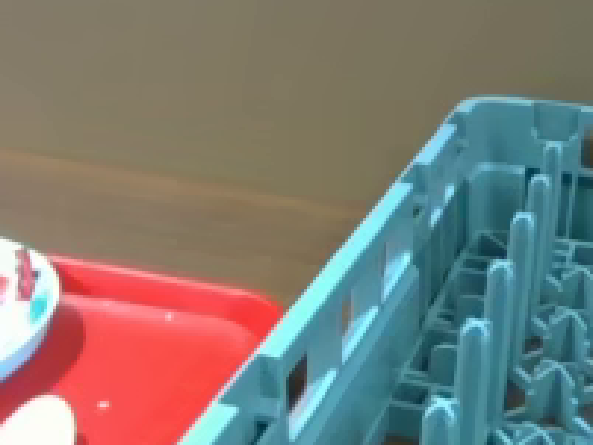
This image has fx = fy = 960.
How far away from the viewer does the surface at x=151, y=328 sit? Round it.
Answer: 52 cm or so.
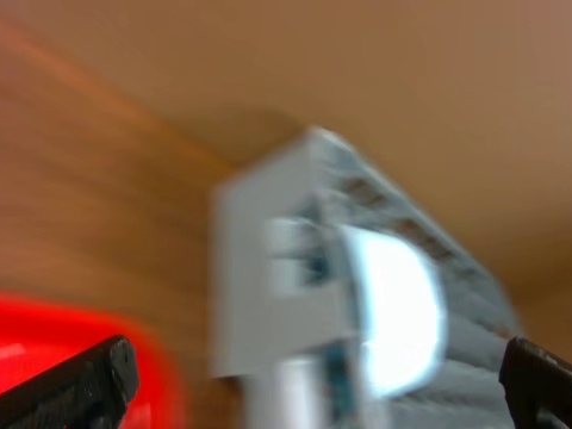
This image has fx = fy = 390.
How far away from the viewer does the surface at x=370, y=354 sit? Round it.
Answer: 20 cm or so.
